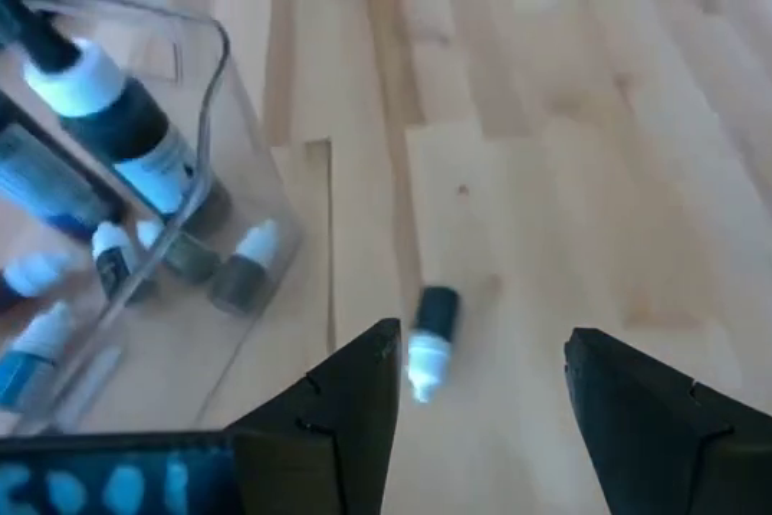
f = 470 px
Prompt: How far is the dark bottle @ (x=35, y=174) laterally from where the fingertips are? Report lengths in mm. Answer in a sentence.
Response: The TCP must translate sideways to align with the dark bottle @ (x=35, y=174), by 200 millimetres left.

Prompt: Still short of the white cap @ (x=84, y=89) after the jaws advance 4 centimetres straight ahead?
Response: yes

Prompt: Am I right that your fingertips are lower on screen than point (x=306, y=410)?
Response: No.

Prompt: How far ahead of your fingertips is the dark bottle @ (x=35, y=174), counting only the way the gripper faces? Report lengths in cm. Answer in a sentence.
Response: The gripper's remaining advance to be level with the dark bottle @ (x=35, y=174) is 11.5 centimetres.

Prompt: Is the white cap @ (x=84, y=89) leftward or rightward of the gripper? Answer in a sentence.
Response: To bring the tool in line with the white cap @ (x=84, y=89), nudge it left.

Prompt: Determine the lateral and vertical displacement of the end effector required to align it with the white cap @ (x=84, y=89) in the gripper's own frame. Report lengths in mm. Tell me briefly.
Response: It's 146 millimetres left and 57 millimetres up.

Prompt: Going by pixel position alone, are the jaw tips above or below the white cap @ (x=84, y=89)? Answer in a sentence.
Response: In the camera image, the jaw tips are below the white cap @ (x=84, y=89).

